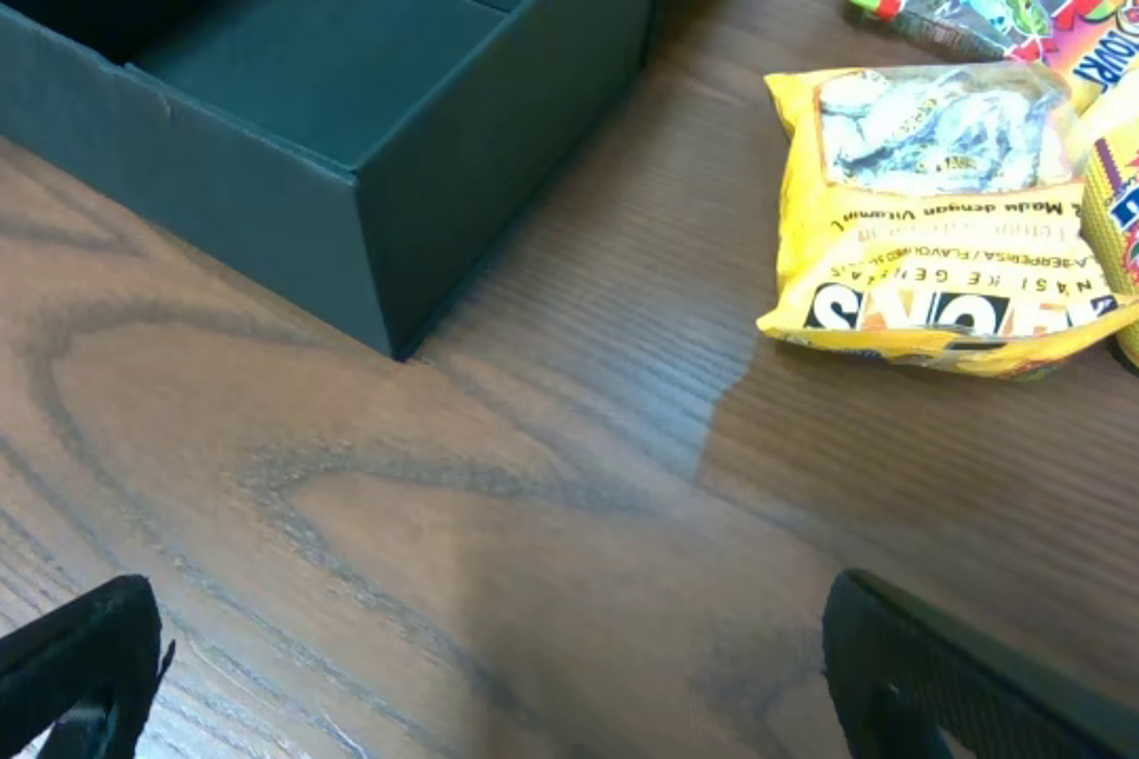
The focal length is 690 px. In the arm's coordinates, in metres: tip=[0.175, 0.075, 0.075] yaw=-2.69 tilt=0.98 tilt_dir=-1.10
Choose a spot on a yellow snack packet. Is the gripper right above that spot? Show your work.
Yellow snack packet: at (943, 277)
Spot straight below the gripper: (488, 702)
Gap right in the picture ≈ 0.125 m
Gap up in the picture ≈ 0.102 m
Picture right, in the arm's axes = (cos(yaw), sin(yaw)) = (cos(-2.69), sin(-2.69)) = (-0.900, -0.436)
Picture up, in the arm's axes = (-sin(yaw), cos(yaw)) = (0.436, -0.900)
Move = gap right × picture right + gap up × picture up = 0.125 × (-0.900, -0.436) + 0.102 × (0.436, -0.900) = (-0.068, -0.146) m
Target = tip + move = (0.175, 0.075) + (-0.068, -0.146) = (0.107, -0.071) m
Length of the move = √((-0.068)² + (-0.146)²) = 0.161 m
Lined up (within 0.02 m)? 0.161 ≥ 0.02, so no
